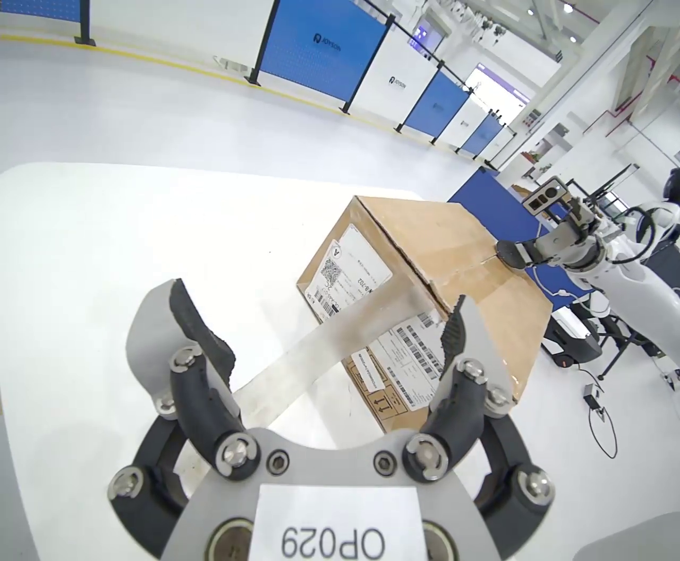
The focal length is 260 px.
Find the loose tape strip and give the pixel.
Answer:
(330, 340)

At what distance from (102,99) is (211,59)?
1310mm

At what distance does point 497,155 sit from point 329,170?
6065mm

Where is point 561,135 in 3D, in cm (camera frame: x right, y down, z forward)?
(569.0, -373.3, 581.2)

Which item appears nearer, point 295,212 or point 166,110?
point 295,212

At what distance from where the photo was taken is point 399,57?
10.037ft

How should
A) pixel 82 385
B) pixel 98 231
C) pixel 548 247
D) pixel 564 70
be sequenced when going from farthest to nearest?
pixel 564 70
pixel 548 247
pixel 98 231
pixel 82 385

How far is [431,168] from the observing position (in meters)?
3.869

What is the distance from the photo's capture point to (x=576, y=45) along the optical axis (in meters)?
4.043

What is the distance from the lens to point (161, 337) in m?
0.081

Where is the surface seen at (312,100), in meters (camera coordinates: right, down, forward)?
(-0.221, -2.241, 2.995)

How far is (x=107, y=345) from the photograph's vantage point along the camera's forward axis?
8.56 inches

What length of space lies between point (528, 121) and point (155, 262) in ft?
25.199

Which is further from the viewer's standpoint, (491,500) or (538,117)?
(538,117)

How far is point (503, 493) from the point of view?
6.2 centimetres

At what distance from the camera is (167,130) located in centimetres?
144.5

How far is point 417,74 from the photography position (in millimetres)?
3407

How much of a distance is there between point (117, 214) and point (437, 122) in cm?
545.8
